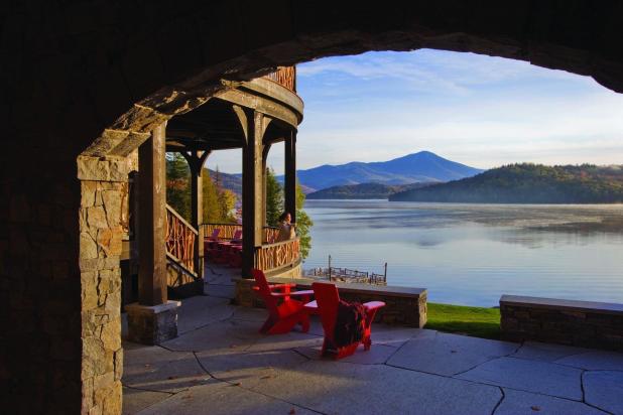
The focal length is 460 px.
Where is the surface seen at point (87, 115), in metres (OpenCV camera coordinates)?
(-1.66, -0.68, 3.38)

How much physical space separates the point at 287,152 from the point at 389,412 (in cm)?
775

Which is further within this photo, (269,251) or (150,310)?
(269,251)

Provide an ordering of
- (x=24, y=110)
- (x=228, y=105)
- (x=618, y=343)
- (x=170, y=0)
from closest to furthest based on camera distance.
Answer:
(x=170, y=0), (x=24, y=110), (x=618, y=343), (x=228, y=105)

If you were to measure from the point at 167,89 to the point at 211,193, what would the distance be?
116 feet

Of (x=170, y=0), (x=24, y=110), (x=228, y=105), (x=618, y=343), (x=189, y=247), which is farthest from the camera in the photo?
(x=189, y=247)

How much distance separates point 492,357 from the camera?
18.5ft

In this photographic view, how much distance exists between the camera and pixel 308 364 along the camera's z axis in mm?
5402

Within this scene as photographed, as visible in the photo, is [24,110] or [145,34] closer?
[145,34]

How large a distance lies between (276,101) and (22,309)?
20.3 ft

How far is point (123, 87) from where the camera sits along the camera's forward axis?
10.5 feet

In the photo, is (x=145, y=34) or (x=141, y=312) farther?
(x=141, y=312)

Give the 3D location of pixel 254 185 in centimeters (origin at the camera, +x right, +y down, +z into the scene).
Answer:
(-103, -39, 823)

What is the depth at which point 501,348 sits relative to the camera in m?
6.01

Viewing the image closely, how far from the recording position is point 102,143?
3.48m

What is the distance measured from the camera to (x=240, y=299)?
833 cm

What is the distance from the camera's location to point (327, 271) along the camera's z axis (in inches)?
1697

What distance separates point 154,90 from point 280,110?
627 cm

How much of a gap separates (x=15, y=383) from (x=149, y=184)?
2.93 meters

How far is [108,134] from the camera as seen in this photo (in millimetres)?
3412

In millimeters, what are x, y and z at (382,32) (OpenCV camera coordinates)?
(376, -926, 2410)

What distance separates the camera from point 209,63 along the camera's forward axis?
2887 millimetres

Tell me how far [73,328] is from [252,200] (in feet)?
15.7
